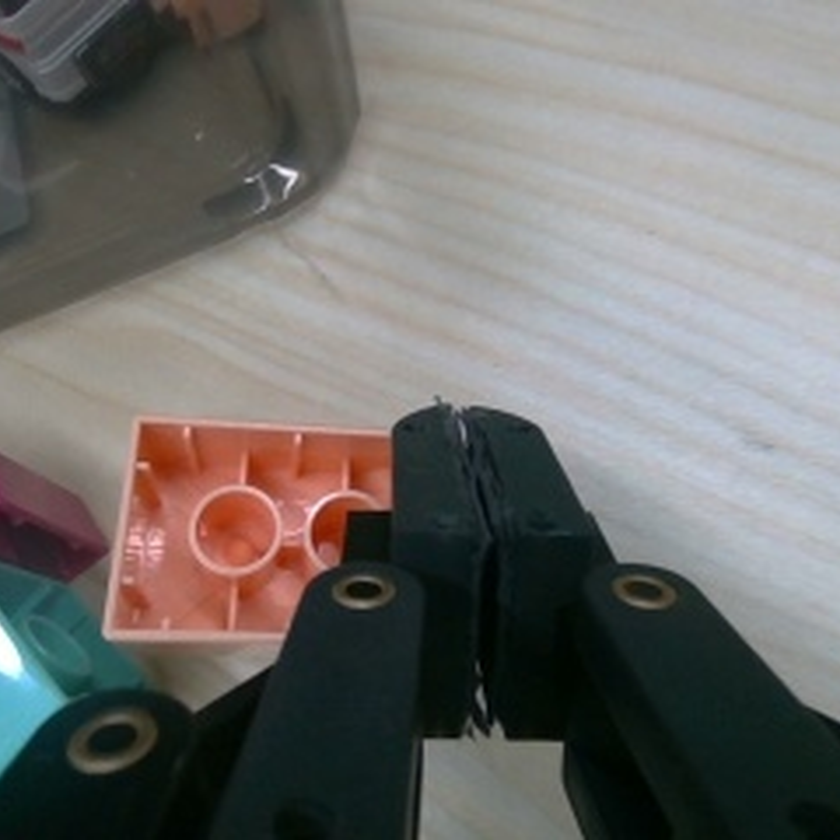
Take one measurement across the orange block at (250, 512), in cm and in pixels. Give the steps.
Actual size ≈ 2.7 cm
Endpoints: (243, 643), (255, 427)
Size in the image = √((255 − 243)² + (643 − 427)²) = 216 px
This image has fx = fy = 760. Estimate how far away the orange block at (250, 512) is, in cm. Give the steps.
Distance from the camera = focal length × actual size / size in the image = 760 × 2.7 / 216 = 9.5 cm
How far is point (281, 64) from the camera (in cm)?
17.3
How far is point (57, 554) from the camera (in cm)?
12.7
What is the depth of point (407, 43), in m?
0.17
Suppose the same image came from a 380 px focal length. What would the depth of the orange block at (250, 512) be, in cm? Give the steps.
Distance from the camera = focal length × actual size / size in the image = 380 × 2.7 / 216 = 4.8 cm
